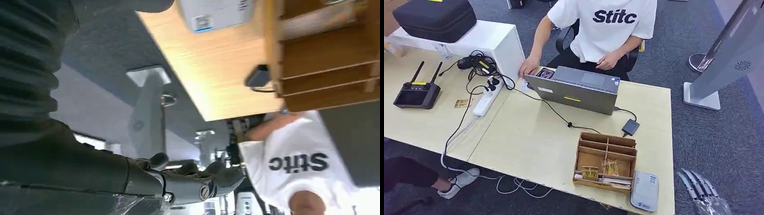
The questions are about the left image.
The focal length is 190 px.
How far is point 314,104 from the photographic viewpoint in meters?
0.26

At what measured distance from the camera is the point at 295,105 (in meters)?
0.27

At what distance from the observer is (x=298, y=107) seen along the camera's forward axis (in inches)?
10.34
